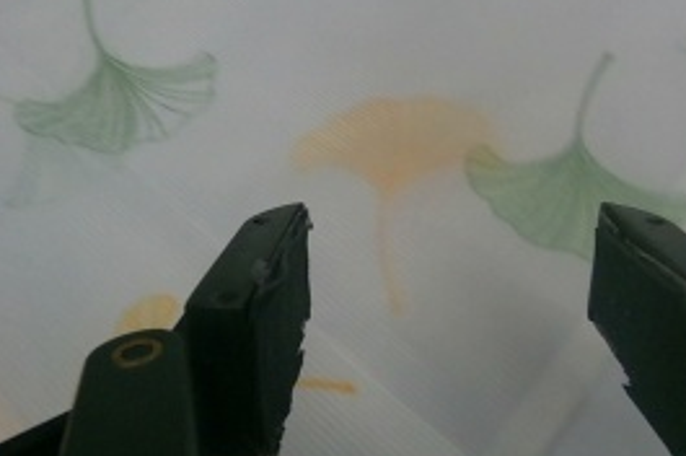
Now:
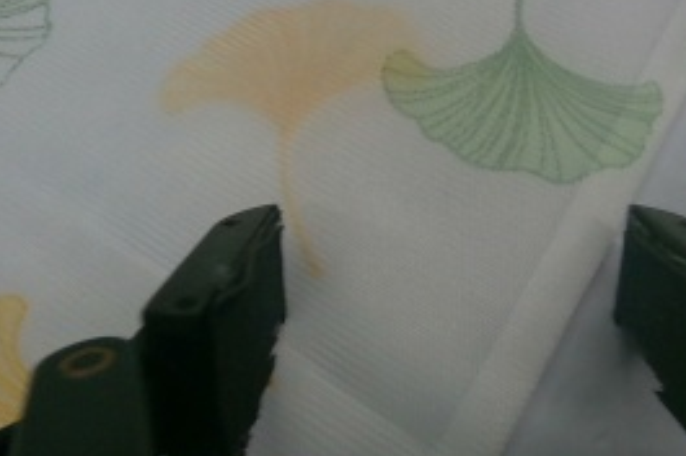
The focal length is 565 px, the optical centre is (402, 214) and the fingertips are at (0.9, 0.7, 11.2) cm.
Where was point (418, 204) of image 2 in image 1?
[481, 269]
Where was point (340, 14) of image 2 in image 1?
[437, 109]
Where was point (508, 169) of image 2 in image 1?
[559, 249]
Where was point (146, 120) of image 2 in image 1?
[278, 174]
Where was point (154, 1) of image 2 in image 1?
[294, 82]
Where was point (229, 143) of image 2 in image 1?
[340, 200]
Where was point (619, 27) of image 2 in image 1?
[661, 146]
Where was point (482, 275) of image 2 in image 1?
[524, 333]
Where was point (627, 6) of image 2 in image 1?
[669, 130]
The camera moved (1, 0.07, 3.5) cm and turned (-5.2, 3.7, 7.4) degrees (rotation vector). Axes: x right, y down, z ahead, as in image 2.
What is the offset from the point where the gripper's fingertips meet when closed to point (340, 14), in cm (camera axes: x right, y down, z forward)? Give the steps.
Same point in image 1: (437, 109)
Lens distortion: small
With the camera's turn undone = (437, 109) rotated by (5.2, -3.7, -7.4) degrees = (383, 54)
Shift in x = 383 - 340 = 43 px
Pixels from centre = 383 - 402 = -19 px
Depth = (focal length * move right - pixels from centre * move ahead) / shift = (565 * 1 - (-19) * 3.5) / 43 = (565 - (-66.5)) / 43 = 631.5 / 43 = 14.7 cm
Right of the camera = (x - centre x) * depth / focal length = (340 - 402) * 14.7 / 565 = -1.6 cm
Down from the camera = (y - centre y) * depth / focal length = (14 - 214) * 14.7 / 565 = -5.2 cm
Offset = (right, down, depth) - fingertips = (-1.6, -5.2, 14.7) - (0.9, 0.7, 11.2) = (-2.5, -5.9, 3.5) cm
Between the fingers? no
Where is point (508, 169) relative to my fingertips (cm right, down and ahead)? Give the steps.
Same point in image 1: (559, 249)
Lens distortion: small
With the camera's turn undone = (559, 249) rotated by (5.2, -3.7, -7.4) degrees = (520, 180)
Shift in x = 520 - 508 = 12 px
Pixels from centre = 520 - 402 = 118 px
Depth = (focal length * move right - pixels from centre * move ahead) / shift = (565 * 1 - 118 * 3.5) / 12 = (565 - 413) / 12 = 152 / 12 = 12.7 cm
Right of the camera = (x - centre x) * depth / focal length = (508 - 402) * 12.7 / 565 = 2.4 cm
Down from the camera = (y - centre y) * depth / focal length = (169 - 214) * 12.7 / 565 = -1.0 cm
Offset = (right, down, depth) - fingertips = (2.4, -1.0, 12.7) - (0.9, 0.7, 11.2) = (1.5, -1.7, 1.5) cm
Between the fingers? no
